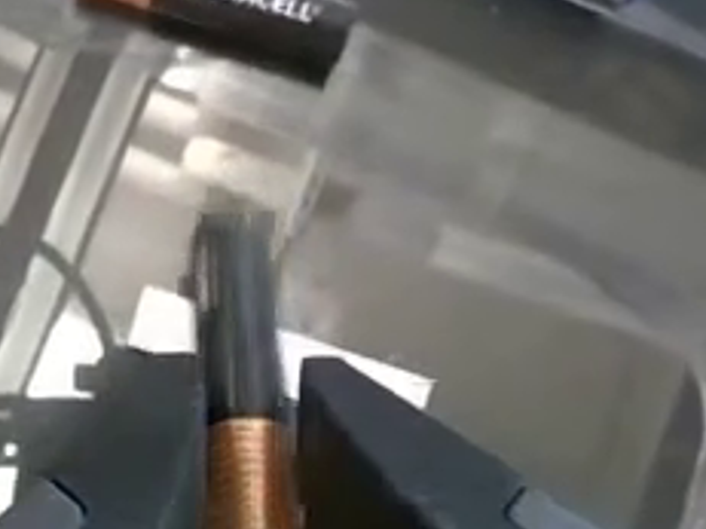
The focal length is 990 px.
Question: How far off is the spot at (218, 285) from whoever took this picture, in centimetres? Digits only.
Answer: 14.5

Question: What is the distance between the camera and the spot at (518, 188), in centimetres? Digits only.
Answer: 16.3

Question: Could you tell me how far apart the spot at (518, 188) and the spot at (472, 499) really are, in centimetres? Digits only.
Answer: 9.5

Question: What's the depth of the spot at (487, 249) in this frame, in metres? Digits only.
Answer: 0.161

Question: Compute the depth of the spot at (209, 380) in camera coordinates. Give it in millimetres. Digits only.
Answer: 141

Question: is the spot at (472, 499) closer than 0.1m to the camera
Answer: Yes.

